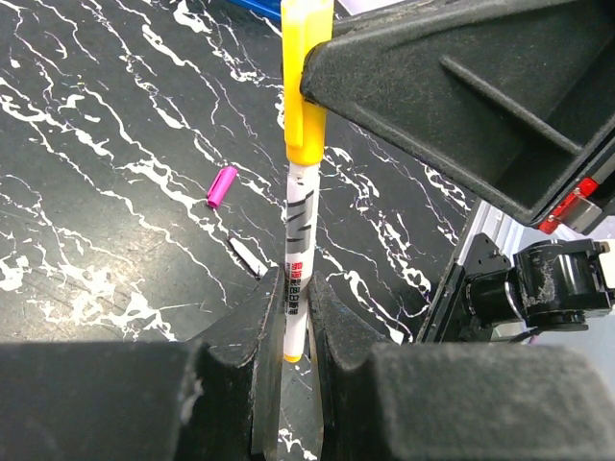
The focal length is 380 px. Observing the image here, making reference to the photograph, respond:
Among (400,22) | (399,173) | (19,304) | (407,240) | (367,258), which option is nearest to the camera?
(400,22)

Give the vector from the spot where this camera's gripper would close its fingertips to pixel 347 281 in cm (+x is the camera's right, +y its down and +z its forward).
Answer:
(5.0, 3.1, 23.8)

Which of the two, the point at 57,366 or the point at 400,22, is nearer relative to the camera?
the point at 57,366

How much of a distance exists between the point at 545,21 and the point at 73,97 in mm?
335

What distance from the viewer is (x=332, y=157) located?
431mm

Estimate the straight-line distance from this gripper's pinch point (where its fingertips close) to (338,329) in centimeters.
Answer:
6.2

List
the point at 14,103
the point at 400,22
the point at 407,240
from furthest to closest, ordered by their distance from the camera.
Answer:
1. the point at 407,240
2. the point at 14,103
3. the point at 400,22

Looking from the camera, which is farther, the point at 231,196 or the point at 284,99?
the point at 231,196

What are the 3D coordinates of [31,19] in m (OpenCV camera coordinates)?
(-0.226, -0.179, 0.313)

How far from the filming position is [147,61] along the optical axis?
355mm

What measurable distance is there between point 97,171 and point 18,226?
0.07 m

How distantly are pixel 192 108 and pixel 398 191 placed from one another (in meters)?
0.26

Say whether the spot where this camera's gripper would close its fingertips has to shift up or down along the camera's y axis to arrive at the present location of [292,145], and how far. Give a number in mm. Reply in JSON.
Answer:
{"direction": "up", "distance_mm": 43}

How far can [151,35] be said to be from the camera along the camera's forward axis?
36.6 cm

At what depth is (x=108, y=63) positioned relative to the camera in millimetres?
334

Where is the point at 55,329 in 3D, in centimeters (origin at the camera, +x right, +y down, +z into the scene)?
(-16.7, 6.6, 25.4)

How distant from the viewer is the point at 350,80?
9.1cm

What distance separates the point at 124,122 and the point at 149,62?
7.3cm

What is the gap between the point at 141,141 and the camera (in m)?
0.33

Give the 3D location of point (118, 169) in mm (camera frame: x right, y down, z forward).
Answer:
(-151, -52, 310)

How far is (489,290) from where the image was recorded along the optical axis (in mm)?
428

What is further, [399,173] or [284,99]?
[399,173]

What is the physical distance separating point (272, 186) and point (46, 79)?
21.0cm

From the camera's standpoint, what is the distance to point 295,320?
0.15 meters

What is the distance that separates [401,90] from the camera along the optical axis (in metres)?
0.10

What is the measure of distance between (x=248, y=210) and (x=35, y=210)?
168 millimetres

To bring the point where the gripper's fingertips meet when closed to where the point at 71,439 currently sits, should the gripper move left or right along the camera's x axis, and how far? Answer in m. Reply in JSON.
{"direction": "left", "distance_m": 0.016}
